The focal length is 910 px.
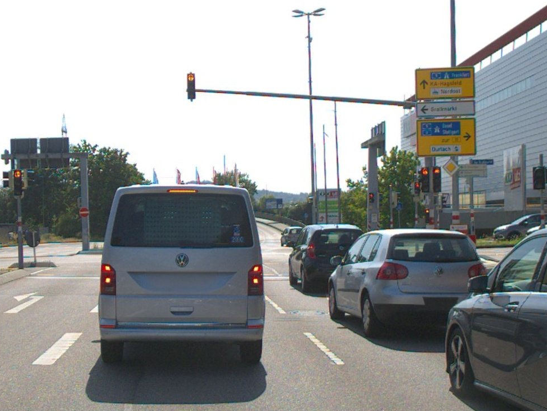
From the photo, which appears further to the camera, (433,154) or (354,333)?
(433,154)

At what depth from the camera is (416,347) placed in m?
11.7

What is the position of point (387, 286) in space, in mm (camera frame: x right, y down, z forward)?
(1555, 1063, 12588)

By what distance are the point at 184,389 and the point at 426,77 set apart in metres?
24.1

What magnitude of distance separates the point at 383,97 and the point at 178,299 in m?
22.4

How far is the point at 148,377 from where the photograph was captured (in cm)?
925

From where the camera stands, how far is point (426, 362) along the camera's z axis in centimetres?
1056

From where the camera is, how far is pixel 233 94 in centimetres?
3077

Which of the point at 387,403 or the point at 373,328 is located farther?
the point at 373,328

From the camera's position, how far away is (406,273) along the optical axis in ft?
41.0

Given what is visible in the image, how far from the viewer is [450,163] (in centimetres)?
3109

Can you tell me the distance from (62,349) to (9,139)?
46.6 metres

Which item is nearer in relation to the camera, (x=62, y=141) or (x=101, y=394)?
(x=101, y=394)

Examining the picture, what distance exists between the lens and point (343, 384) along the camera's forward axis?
892 centimetres

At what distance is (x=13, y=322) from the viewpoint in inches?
565

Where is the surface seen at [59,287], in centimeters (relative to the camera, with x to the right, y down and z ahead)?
(-522, 191, 2192)

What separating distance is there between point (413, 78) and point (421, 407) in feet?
79.7

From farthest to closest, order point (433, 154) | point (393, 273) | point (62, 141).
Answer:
point (62, 141) > point (433, 154) > point (393, 273)

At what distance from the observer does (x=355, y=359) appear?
34.8ft

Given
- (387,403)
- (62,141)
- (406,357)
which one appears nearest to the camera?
(387,403)

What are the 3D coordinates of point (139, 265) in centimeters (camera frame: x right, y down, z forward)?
(-144, 61, 970)

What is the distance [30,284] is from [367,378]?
15.1 m

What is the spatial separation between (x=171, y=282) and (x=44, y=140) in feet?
158
